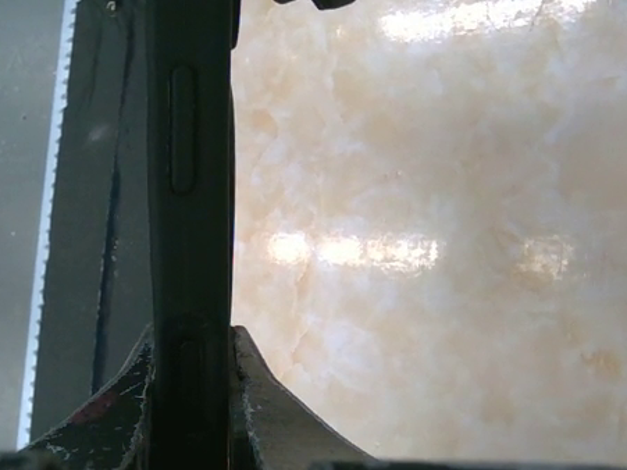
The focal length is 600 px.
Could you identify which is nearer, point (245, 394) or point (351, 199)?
point (245, 394)

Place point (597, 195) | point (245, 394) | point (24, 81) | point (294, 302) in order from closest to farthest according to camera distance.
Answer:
1. point (245, 394)
2. point (597, 195)
3. point (294, 302)
4. point (24, 81)

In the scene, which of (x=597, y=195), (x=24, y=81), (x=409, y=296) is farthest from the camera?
(x=24, y=81)

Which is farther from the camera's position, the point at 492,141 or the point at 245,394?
the point at 492,141

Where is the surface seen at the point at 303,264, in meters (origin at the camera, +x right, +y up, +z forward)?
(-0.007, -0.017, 0.340)

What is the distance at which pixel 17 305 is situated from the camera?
0.412 m

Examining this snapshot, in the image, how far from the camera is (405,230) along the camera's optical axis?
1.057 ft

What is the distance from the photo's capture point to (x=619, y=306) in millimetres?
284

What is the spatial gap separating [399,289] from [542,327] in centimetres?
6.8

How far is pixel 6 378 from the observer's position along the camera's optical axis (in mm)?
408

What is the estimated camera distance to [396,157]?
32.9cm

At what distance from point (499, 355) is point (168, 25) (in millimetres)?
256

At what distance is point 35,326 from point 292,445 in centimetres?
38.2

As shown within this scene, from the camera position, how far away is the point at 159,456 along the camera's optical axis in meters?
0.071

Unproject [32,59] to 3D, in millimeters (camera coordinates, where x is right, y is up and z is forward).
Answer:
(-213, 135, 434)

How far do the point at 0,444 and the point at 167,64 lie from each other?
422 millimetres

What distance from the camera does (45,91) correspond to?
0.425 meters

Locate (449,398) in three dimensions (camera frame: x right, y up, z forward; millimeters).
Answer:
(65, -80, 304)

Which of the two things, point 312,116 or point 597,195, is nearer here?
point 597,195

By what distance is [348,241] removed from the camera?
0.333m

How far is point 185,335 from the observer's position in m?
0.091

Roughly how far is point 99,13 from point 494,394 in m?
0.351

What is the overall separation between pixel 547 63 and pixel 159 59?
0.266 m
